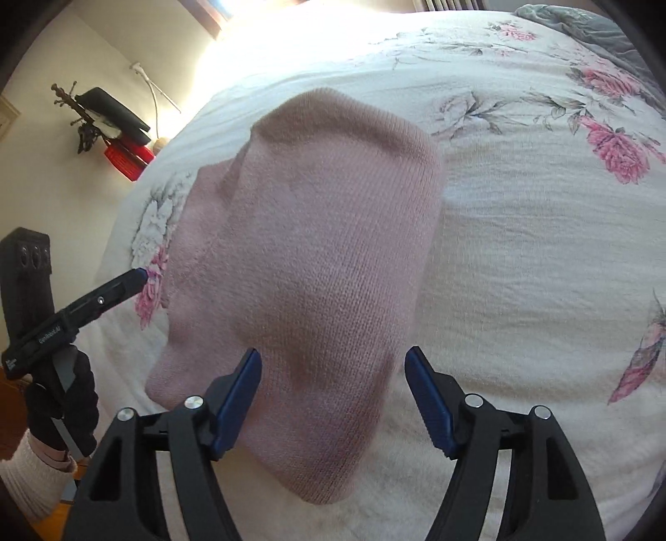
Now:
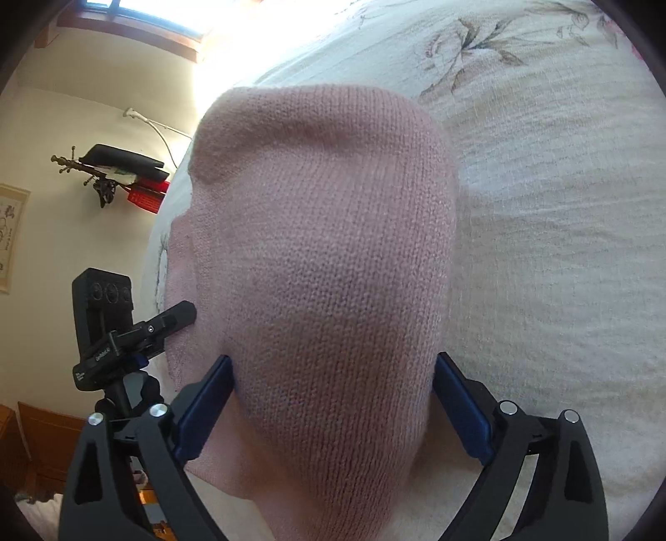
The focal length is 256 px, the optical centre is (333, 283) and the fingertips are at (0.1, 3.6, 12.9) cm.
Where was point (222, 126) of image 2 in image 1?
[312, 107]
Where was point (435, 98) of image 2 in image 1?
[437, 140]
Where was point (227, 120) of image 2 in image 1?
[317, 104]
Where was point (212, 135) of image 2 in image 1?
[301, 109]
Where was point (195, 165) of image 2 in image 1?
[267, 125]
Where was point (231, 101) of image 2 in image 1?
[322, 93]
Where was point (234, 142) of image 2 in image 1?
[317, 121]
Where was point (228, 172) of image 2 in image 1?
[299, 139]
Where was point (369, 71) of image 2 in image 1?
[394, 107]
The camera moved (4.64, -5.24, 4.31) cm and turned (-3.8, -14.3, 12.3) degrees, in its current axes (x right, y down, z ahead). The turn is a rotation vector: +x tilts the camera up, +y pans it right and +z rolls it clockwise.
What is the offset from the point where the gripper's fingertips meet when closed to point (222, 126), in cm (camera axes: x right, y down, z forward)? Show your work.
Same point in image 1: (312, 107)
Lens distortion: too large to triangulate
Estimated depth ≈ 11.8 cm
Right of the camera ≈ -6.5 cm
Down from the camera ≈ -9.1 cm
From the fingertips = (right, down, depth) - fingertips = (-6.5, -9.1, 11.8) - (0.1, 3.6, 12.9) = (-6.6, -12.7, -1.1) cm
If I closed now, would that point be between the fingertips? no
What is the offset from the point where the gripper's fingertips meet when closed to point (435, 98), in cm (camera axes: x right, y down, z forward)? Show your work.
Same point in image 1: (437, 140)
Lens distortion: large, but it has little effect on this depth
With the camera's turn undone = (437, 140) rotated by (3.8, 14.3, -12.3) degrees = (485, 65)
Disparity in x = 485 - 435 = 50 px
Pixels from centre = 485 - 333 = 152 px
Depth = (focal length · move right - pixels from centre · move ahead) / disparity = (256 · 4.64 - 152 · 4.31) / 50 = (1187.84 - 655.12) / 50 = 532.72 / 50 = 10.7 cm
Right of the camera ≈ 5.7 cm
Down from the camera ≈ -10.4 cm
From the fingertips = (right, down, depth) - fingertips = (5.7, -10.4, 10.7) - (0.1, 3.6, 12.9) = (5.6, -14.0, -2.2) cm
If I closed now, would that point be between the fingertips? no
